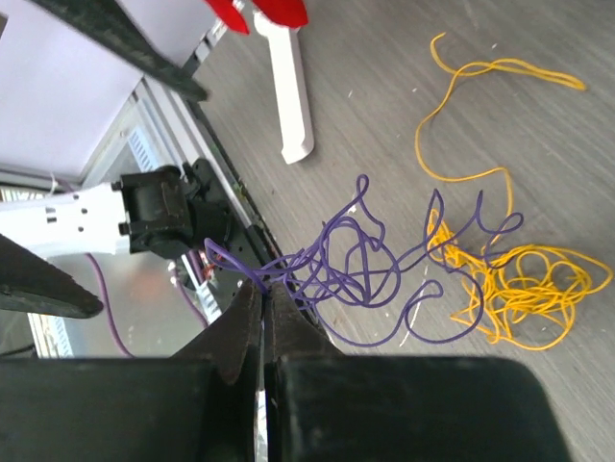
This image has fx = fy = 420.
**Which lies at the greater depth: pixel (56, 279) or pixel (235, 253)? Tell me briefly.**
Pixel (235, 253), I'd say.

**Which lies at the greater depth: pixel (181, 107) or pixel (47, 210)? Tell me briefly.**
Pixel (181, 107), I'd say.

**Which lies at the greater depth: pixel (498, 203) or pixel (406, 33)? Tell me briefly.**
Pixel (406, 33), I'd say.

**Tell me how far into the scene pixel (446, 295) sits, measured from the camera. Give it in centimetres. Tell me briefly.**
Roughly 38.2 centimeters.

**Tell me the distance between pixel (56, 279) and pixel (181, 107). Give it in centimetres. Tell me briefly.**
~50.1 centimeters

